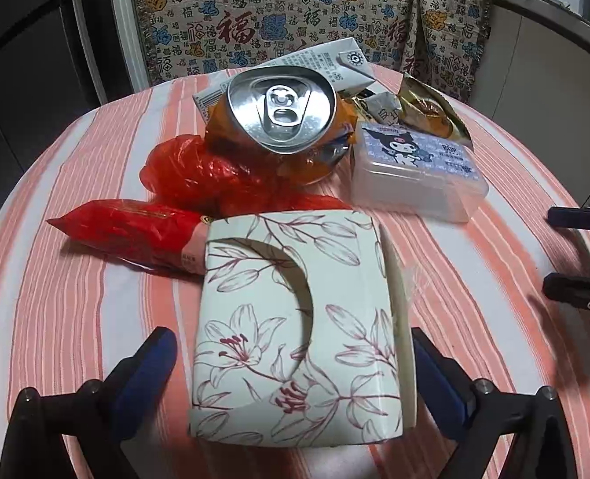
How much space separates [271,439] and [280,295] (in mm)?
44

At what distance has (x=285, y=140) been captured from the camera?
107 mm

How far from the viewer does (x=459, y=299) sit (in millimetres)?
114

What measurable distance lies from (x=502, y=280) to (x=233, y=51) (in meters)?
0.901

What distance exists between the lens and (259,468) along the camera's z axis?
7.1cm

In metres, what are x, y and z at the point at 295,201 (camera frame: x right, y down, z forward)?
(0.000, -0.020, 0.137)

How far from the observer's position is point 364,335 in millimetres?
69

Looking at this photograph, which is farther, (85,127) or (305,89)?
(85,127)

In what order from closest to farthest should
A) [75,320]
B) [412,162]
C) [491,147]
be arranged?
[75,320] → [412,162] → [491,147]

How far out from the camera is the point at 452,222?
146 mm

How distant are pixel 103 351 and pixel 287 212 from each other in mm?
103

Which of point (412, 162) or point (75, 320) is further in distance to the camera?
point (412, 162)

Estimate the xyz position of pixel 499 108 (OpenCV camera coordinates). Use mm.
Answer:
(660, -427, 597)

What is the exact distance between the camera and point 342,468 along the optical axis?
2.77 inches

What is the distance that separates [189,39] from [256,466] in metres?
0.934

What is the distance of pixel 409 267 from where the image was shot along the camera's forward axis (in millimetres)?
125

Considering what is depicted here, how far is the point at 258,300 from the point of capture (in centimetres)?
8.2

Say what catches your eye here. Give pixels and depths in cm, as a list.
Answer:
- carton (306, 61): 14.4 cm
- floral box (298, 331): 7.6 cm
- lidded plastic tub (416, 173): 13.1 cm
- striped counter (71, 296): 10.5 cm
- foil wrapper (424, 110): 18.1 cm
- crushed can (280, 114): 10.9 cm
